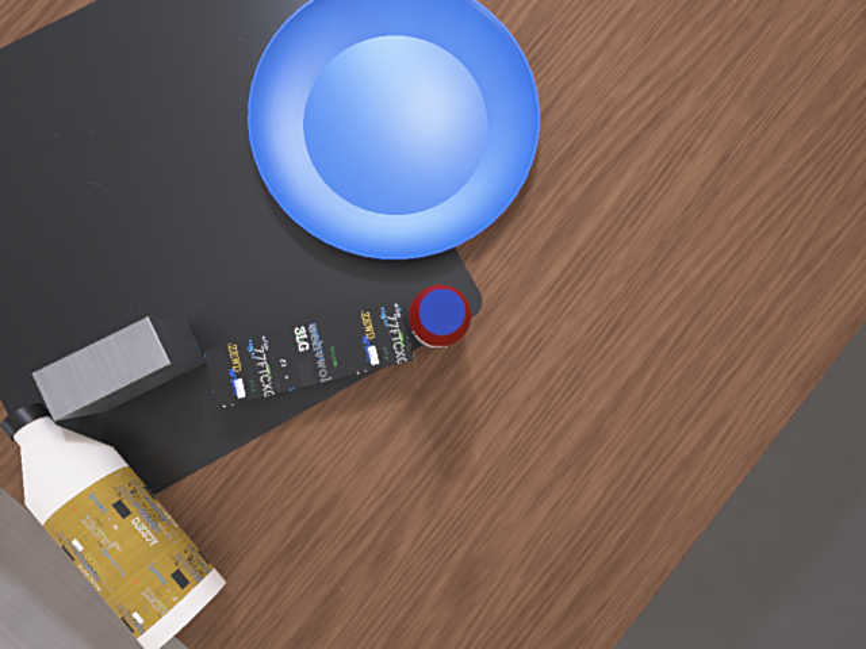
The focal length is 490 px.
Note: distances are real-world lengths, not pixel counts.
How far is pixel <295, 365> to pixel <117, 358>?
Around 5.1 inches.
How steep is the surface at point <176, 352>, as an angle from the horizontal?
Around 90 deg.
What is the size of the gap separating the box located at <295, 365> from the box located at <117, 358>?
Around 0.5 inches.
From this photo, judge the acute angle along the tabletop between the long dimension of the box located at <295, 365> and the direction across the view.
Around 14 deg.
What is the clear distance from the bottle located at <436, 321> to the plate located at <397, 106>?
Around 1.3 inches.
